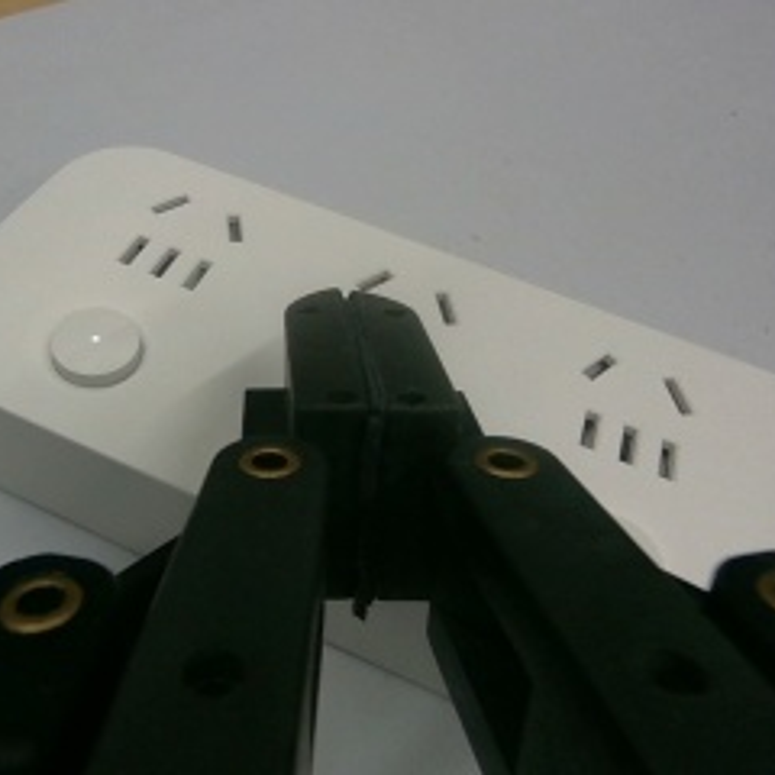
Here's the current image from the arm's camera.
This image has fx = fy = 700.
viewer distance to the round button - 11.5 cm
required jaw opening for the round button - 1.4 cm
